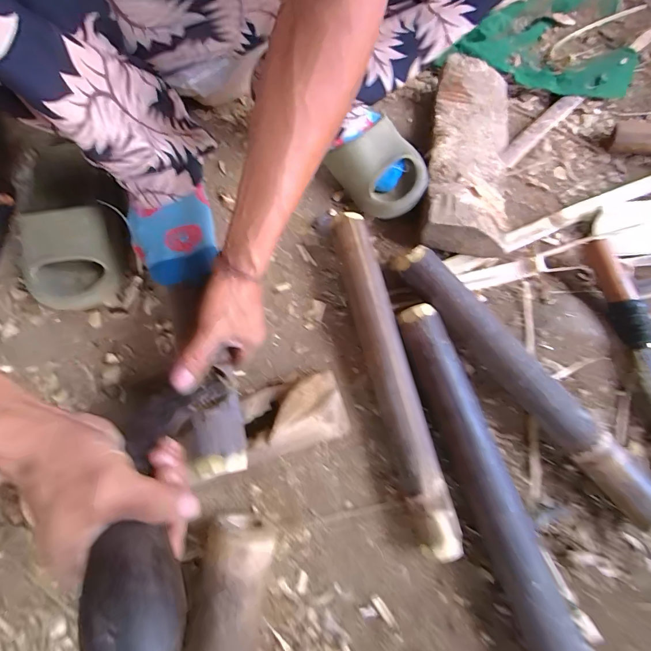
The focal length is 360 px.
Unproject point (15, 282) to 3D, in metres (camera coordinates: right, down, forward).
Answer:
(-0.386, -0.053, 0.448)

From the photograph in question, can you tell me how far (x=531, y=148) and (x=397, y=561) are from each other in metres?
0.581

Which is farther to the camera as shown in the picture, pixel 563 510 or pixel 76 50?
pixel 563 510

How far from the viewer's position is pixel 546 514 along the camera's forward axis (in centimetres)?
39.6

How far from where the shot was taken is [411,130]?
53.6 cm

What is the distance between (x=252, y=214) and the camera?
0.296 m

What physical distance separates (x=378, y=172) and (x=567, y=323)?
300mm

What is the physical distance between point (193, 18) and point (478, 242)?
1.176 ft

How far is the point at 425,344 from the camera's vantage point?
1.300 feet

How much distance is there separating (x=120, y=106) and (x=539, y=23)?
2.360ft

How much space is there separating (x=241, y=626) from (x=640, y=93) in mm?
892

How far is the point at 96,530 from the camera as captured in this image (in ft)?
0.662

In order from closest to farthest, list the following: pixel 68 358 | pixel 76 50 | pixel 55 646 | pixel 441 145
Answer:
1. pixel 76 50
2. pixel 55 646
3. pixel 68 358
4. pixel 441 145

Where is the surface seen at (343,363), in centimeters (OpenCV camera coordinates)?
(2.2, 4.6, 43.5)

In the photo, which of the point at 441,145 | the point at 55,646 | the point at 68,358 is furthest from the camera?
the point at 441,145

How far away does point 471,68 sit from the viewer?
19.80 inches

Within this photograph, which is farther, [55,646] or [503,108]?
[503,108]

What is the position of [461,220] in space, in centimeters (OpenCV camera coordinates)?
(15.9, -12.2, 42.0)

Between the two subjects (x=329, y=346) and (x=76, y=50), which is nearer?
(x=76, y=50)

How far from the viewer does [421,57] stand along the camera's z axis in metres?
0.381

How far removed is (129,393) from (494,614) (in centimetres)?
45.4

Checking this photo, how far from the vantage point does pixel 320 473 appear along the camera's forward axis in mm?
397

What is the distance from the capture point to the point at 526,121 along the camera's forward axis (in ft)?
1.804
